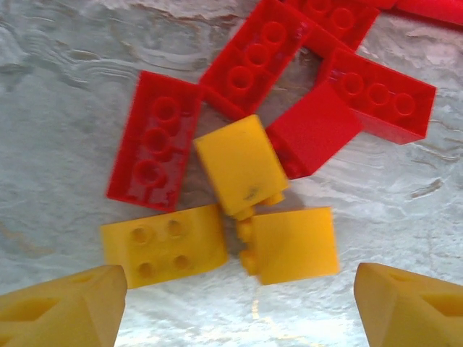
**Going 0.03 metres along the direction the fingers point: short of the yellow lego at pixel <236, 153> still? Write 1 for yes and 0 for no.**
1

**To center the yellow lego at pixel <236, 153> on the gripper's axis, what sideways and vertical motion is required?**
0.001 metres to the left; 0.024 metres up

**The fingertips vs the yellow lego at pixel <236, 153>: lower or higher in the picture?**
lower

